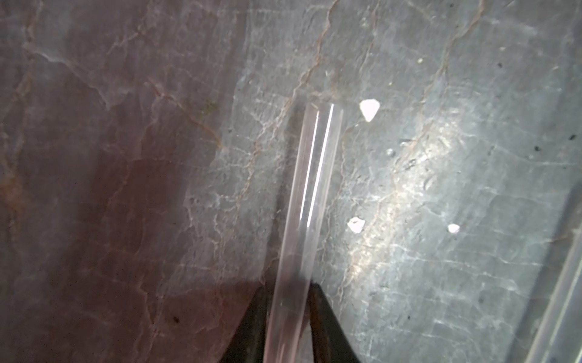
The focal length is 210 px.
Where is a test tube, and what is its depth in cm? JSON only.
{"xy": [324, 115], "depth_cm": 9.0}
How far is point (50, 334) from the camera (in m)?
0.103
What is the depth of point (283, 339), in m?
0.099
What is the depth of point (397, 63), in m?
0.087
